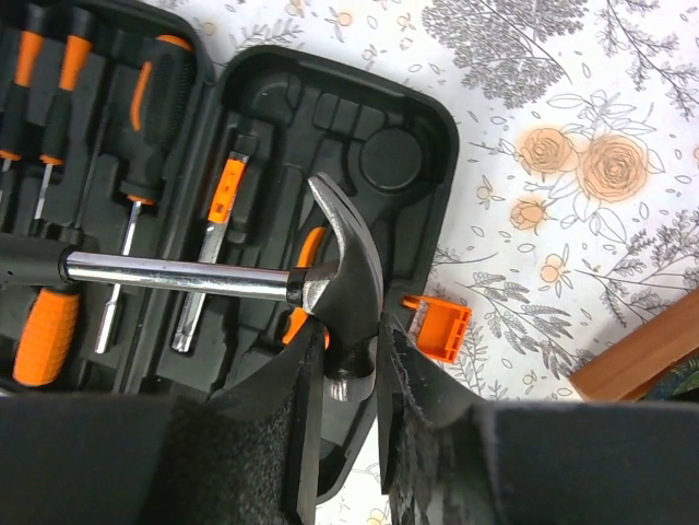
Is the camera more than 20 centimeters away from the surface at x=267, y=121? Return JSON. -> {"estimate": true}
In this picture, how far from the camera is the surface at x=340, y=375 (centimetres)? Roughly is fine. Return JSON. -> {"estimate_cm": 14}
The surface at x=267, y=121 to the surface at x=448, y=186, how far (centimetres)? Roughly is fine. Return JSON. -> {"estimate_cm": 12}
